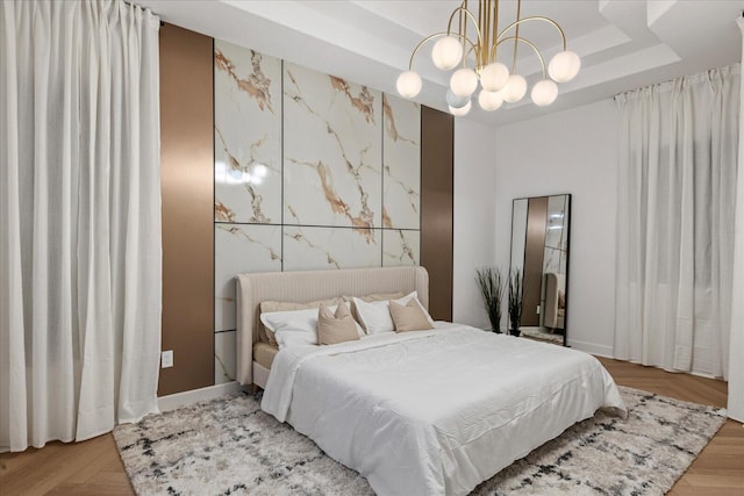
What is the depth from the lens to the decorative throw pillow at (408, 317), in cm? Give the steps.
Opposite edges: (389, 302), (433, 328)
Real size across the view: about 44.6 cm
Size in the image = sqrt((433 - 389)^2 + (328 - 302)^2) = 51 px
Focal length: about 410 px
Distance from the camera = focal length * real size / size in the image = 410 * 44.6 / 51 = 358.5 cm
